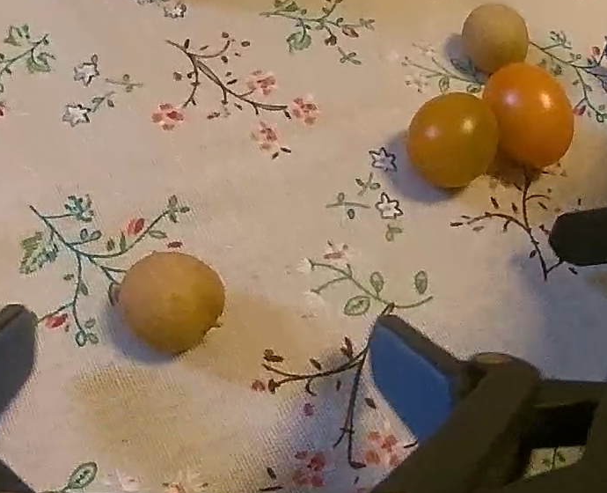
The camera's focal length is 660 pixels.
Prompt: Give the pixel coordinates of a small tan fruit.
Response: <172, 299>

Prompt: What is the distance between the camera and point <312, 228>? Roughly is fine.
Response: approx. 19 cm

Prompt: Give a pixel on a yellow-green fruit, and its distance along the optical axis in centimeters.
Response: <451, 140>, 19 cm

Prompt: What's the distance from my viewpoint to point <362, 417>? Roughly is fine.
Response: approx. 17 cm

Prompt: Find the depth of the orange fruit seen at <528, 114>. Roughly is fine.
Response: approx. 20 cm

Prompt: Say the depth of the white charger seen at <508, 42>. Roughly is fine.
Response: I can't spot any white charger.

